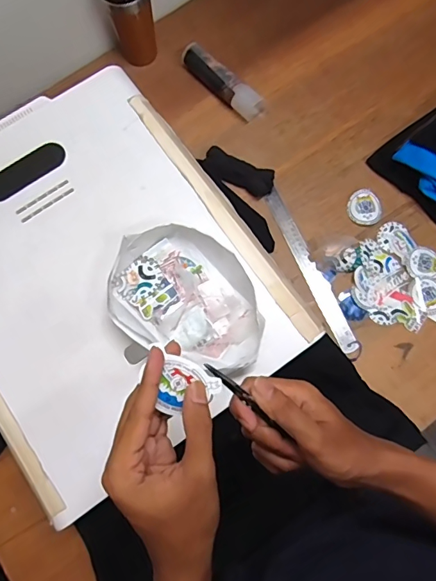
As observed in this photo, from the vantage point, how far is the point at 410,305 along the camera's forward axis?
0.718m

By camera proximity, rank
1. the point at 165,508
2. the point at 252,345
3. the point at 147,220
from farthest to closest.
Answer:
the point at 147,220 > the point at 252,345 > the point at 165,508

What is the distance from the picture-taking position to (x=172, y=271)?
56.0 centimetres

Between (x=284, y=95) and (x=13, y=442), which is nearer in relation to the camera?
(x=13, y=442)

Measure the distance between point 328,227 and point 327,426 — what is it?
47.5 centimetres

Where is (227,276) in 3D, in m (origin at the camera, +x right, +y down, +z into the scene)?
(0.013, -0.018, 0.563)

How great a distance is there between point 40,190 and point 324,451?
0.500 metres

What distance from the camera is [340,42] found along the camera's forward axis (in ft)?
2.842

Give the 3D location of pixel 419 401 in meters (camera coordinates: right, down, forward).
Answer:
(0.316, 0.175, 0.687)

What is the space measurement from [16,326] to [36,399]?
3.85 inches

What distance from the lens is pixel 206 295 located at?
557mm

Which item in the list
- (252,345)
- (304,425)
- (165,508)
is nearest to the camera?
(165,508)

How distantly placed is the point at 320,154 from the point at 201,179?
295 mm

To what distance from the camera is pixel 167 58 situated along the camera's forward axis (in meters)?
0.863

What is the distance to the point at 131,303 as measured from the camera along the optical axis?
548 millimetres

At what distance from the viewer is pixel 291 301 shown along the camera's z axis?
564mm

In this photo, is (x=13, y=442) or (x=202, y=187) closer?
(x=13, y=442)

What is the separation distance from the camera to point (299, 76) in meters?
0.836

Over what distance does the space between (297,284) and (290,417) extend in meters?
0.420

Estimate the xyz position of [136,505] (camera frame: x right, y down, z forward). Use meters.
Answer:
(-0.054, 0.144, 0.293)

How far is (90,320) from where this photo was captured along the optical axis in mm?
559

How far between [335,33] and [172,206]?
0.587 metres

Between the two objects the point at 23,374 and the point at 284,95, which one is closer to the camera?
the point at 23,374
